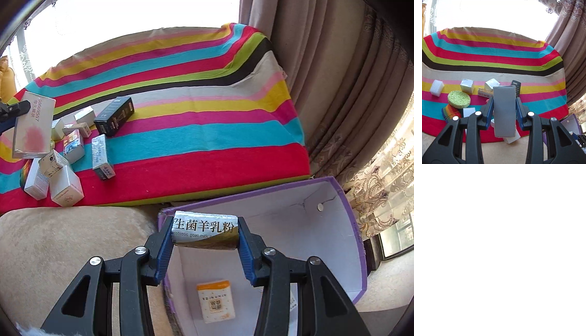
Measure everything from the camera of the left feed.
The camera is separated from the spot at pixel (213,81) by 0.383 metres.
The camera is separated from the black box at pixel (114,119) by 0.239 metres.
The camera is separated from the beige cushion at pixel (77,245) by 0.110 metres.
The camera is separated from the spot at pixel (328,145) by 0.663 metres.
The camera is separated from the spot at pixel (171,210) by 0.184 metres.
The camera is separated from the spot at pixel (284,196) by 0.242 metres.
